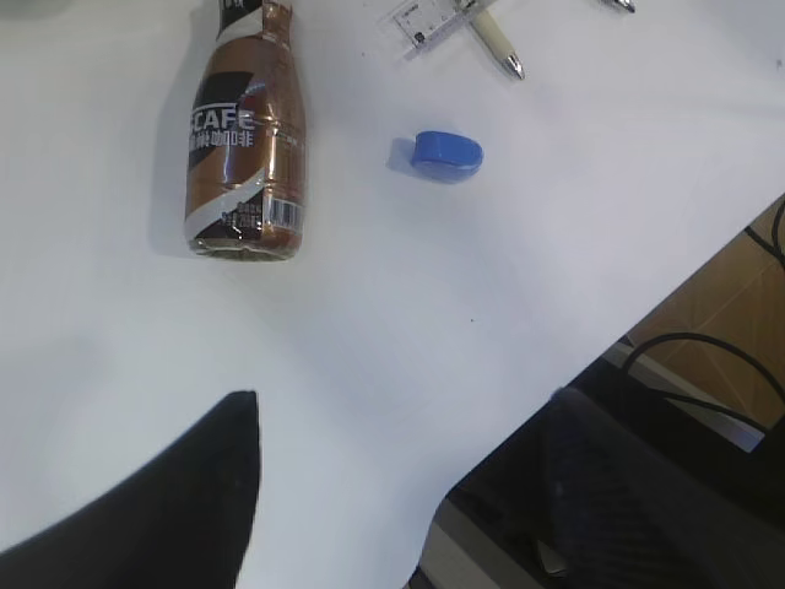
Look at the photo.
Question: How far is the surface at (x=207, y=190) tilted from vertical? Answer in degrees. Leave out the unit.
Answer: 54

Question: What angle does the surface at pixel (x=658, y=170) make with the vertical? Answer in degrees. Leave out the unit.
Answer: 90

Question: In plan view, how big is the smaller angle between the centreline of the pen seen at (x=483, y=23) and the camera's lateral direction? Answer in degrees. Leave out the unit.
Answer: 52

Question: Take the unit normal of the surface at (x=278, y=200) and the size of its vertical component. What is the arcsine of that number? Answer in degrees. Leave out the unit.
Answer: 53

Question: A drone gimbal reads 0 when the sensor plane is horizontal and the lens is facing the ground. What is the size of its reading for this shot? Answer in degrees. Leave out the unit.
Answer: 12

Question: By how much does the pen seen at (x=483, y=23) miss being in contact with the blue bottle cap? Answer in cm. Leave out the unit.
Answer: 6.8

